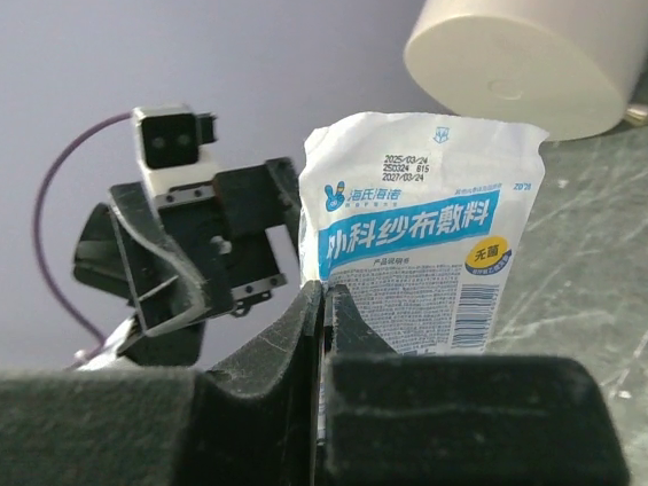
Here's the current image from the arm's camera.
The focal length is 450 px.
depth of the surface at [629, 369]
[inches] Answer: 14.9 inches
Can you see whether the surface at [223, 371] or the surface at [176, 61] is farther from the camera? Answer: the surface at [176, 61]
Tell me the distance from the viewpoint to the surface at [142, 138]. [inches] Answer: 12.3 inches
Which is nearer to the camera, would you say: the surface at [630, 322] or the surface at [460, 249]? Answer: the surface at [460, 249]
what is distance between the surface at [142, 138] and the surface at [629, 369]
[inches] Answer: 17.2 inches
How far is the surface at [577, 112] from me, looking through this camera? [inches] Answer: 18.4 inches
